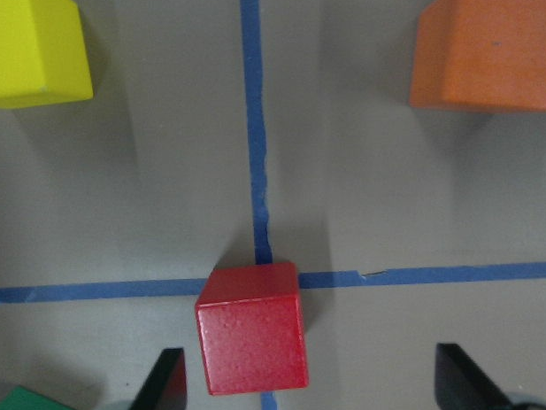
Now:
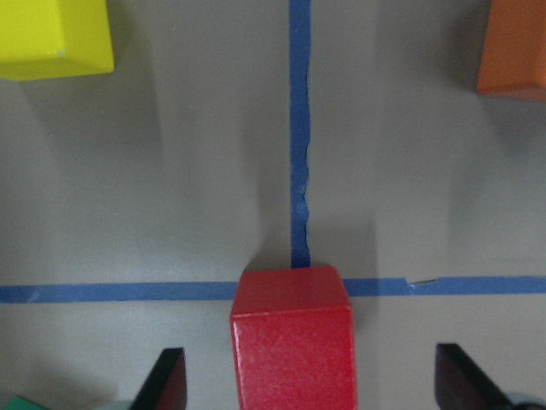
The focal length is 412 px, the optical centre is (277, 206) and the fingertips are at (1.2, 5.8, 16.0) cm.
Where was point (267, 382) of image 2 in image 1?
[229, 362]
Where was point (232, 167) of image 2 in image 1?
[199, 178]
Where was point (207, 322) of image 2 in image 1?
[184, 315]
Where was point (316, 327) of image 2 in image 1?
[268, 313]
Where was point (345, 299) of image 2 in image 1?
[295, 289]
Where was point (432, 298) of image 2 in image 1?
[382, 288]
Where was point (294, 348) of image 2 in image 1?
[251, 332]
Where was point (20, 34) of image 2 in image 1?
[8, 73]
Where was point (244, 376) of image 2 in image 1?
[209, 358]
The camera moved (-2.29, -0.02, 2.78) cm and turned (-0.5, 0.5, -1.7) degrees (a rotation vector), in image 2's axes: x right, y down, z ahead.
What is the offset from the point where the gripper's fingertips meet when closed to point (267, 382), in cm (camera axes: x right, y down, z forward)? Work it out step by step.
Match in image 1: (229, 362)
Lens distortion: small
Corrected for the turn = (229, 362) rotated by (0.5, -0.5, 1.7) degrees = (221, 357)
Disparity in x = 221 - 267 = -46 px
Pixels from centre = 221 - 277 = -56 px
Depth = (focal length · move right - pixels from centre · move ahead) / disparity = (412 · (-2.29) - (-56) · 2.78) / (-46) = (-943.48 - (-155.68)) / (-46) = -787.8 / (-46) = 17.1 cm
Right of the camera = (x - centre x) · depth / focal length = (267 - 277) · 17.1 / 412 = -0.4 cm
Down from the camera = (y - centre y) · depth / focal length = (382 - 206) · 17.1 / 412 = 7.3 cm
Offset = (right, down, depth) - fingertips = (-0.4, 7.3, 17.1) - (1.2, 5.8, 16.0) = (-1.6, 1.5, 1.1) cm
Would closing now pinch that exact spot? maybe
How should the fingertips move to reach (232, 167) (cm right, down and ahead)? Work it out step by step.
Match in image 1: (199, 178)
Lens distortion: small
Corrected for the turn = (199, 178) rotated by (0.5, -0.5, 1.7) degrees = (196, 172)
Disparity in x = 196 - 232 = -36 px
Pixels from centre = 196 - 277 = -81 px
Depth = (focal length · move right - pixels from centre · move ahead) / disparity = (412 · (-2.29) - (-81) · 2.78) / (-36) = (-943.48 - (-225.18)) / (-36) = -718.3 / (-36) = 20.0 cm
Right of the camera = (x - centre x) · depth / focal length = (232 - 277) · 20.0 / 412 = -2.2 cm
Down from the camera = (y - centre y) · depth / focal length = (167 - 206) · 20.0 / 412 = -1.9 cm
Offset = (right, down, depth) - fingertips = (-2.2, -1.9, 20.0) - (1.2, 5.8, 16.0) = (-3.4, -7.7, 4.0) cm
Would closing now pinch that exact spot? no
